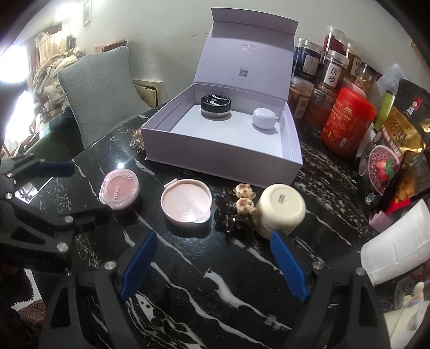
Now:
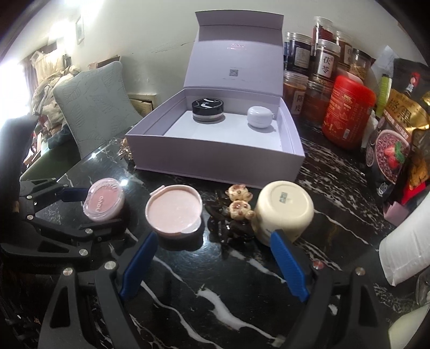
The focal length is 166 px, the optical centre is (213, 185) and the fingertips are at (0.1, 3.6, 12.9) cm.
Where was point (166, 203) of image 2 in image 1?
[179, 195]
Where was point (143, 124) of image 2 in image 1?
[156, 118]
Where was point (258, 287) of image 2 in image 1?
[254, 272]
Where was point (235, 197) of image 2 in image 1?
[241, 195]
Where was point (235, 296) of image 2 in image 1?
[235, 279]
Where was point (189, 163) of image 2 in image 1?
[199, 160]
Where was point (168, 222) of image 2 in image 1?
[181, 212]
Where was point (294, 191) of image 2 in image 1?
[291, 193]
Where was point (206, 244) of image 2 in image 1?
[212, 233]
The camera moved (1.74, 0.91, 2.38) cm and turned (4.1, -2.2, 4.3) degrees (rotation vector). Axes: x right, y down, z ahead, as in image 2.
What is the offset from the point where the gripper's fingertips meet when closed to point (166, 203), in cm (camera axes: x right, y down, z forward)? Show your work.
In image 1: (179, 195)
Lens distortion: small
With the camera's turn undone = (179, 195) rotated by (-4.1, 2.2, -4.3) degrees = (187, 209)
Shift in x = 187 - 166 = 21 px
Pixels from centre = 187 - 213 = -26 px
Depth = (focal length × move right - pixels from centre × move ahead) / shift = (166 × 1.74 - (-26) × 2.38) / 21 = (288.84 - (-61.88)) / 21 = 350.72 / 21 = 16.7 cm
Right of the camera ≈ -4.9 cm
Down from the camera ≈ 1.9 cm
From the fingertips = (right, down, depth) - fingertips = (-4.9, 1.9, 16.7) - (0.1, 3.6, 12.9) = (-5.0, -1.7, 3.8) cm
Between the fingers? no
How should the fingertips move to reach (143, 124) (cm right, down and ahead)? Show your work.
In image 1: (156, 118)
Lens distortion: too large to triangulate
Estimated depth ≈ 22.0 cm
Right of the camera ≈ -10.5 cm
Down from the camera ≈ -9.1 cm
From the fingertips = (right, down, depth) - fingertips = (-10.5, -9.1, 22.0) - (0.1, 3.6, 12.9) = (-10.6, -12.7, 9.1) cm
Between the fingers? no
